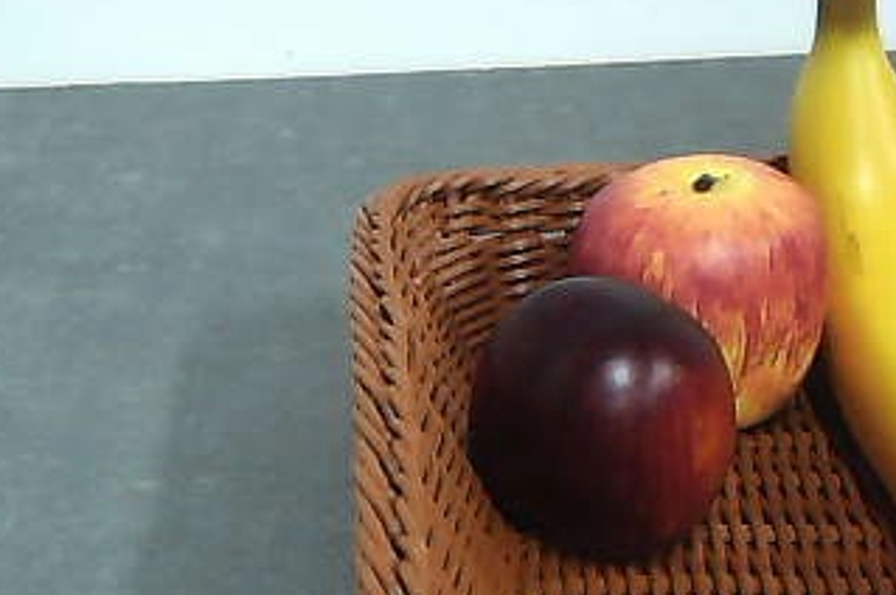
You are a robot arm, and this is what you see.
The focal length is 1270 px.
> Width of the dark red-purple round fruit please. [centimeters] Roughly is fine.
6 cm.
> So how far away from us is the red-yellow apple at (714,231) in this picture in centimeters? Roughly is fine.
33 cm.
